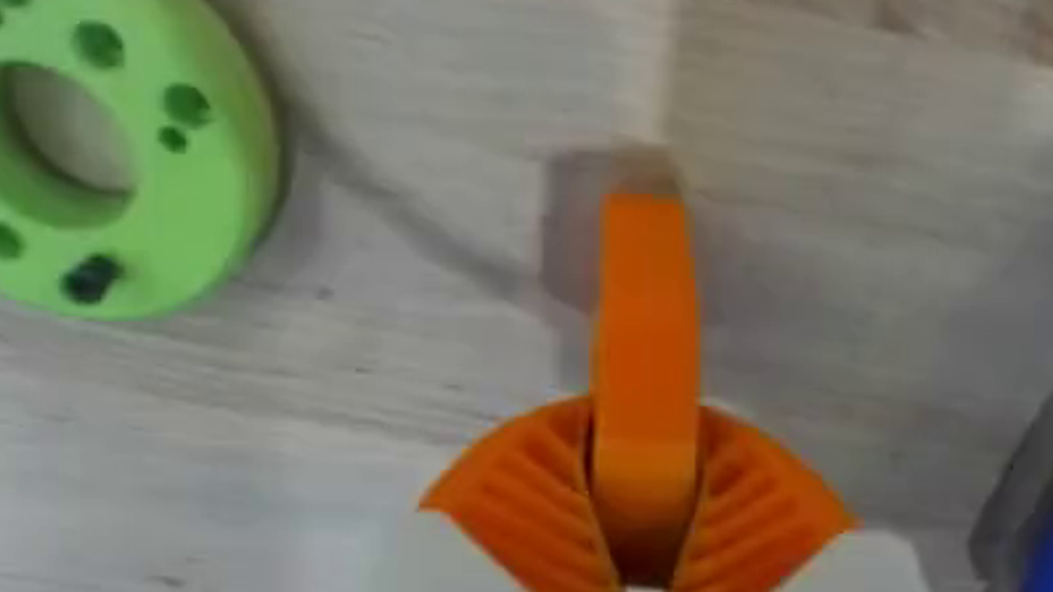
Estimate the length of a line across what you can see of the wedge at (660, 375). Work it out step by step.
Real span ≈ 2.1 cm
Edges: (592, 375), (701, 375)
Apparent span = 701 − 592 = 109 px
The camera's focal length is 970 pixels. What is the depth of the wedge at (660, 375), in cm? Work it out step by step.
Distance = focal length × real span / apparent span = 970 × 2.1 / 109 = 18.7 cm
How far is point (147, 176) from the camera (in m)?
0.213
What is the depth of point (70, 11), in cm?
19.3
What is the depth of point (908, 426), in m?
0.272
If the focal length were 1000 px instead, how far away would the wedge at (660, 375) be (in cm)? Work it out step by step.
Distance = focal length × real span / apparent span = 1000 × 2.1 / 109 = 19.3 cm
